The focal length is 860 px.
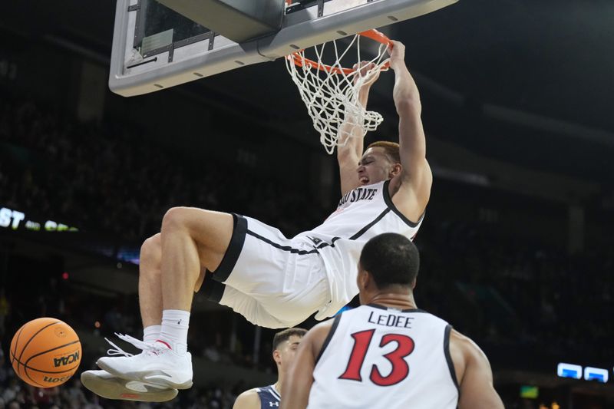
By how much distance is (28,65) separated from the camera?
17078 mm

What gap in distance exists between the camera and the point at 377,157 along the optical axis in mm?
4570

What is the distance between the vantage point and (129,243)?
13.3 m

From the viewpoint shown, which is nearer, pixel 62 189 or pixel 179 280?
pixel 179 280

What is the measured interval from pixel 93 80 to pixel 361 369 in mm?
15825

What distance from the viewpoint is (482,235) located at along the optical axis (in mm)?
21969

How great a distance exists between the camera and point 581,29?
596 inches

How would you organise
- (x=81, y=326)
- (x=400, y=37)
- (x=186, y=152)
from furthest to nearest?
1. (x=186, y=152)
2. (x=400, y=37)
3. (x=81, y=326)

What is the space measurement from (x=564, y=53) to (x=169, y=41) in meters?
13.3

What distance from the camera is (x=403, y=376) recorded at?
102 inches

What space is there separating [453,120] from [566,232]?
6012mm

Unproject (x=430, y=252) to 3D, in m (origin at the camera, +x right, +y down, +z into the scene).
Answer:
(2.90, 1.12, 20.16)

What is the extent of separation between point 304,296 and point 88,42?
14.1 m

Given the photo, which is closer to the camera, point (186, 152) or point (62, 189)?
point (62, 189)

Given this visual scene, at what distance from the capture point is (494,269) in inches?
796

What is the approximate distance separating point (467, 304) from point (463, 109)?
4379 mm

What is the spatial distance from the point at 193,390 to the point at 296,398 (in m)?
11.5

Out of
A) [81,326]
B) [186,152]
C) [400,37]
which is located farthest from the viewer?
[186,152]

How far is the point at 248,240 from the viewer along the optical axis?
12.6 feet

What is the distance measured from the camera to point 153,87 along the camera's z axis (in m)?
4.63

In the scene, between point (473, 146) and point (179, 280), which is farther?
point (473, 146)

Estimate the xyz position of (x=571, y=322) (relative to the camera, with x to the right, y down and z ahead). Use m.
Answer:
(5.84, 2.61, 18.89)

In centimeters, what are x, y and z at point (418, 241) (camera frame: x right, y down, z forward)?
(267, 88, 2042)
